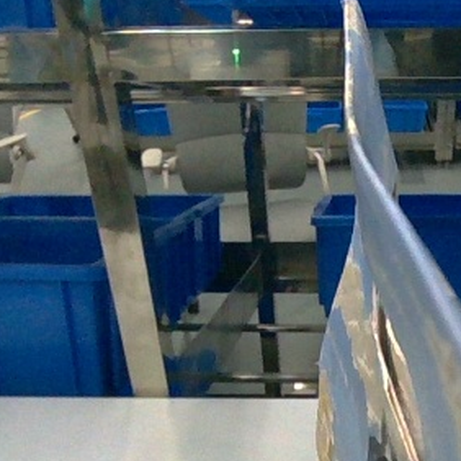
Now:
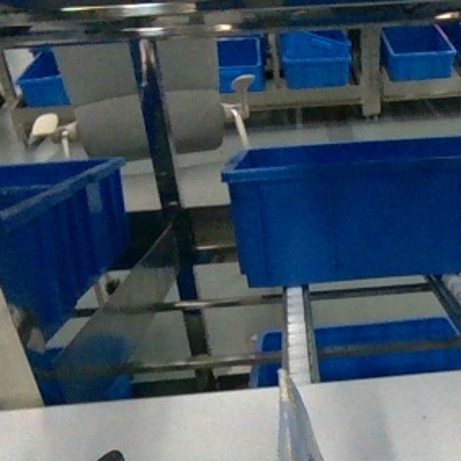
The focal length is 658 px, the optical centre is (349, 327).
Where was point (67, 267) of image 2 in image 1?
[176, 287]
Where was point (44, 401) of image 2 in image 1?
[170, 393]
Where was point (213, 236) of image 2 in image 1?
[292, 268]
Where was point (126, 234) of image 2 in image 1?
[219, 261]
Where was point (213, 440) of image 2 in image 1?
[300, 435]
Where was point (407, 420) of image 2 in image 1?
hidden
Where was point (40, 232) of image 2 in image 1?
[160, 258]
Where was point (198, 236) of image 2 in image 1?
[280, 267]
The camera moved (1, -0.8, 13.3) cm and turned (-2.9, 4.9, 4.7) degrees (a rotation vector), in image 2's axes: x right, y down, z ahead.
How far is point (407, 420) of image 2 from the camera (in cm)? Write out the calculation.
Same point in image 1: hidden, so can't triangulate
Depth ≈ 49.6 cm
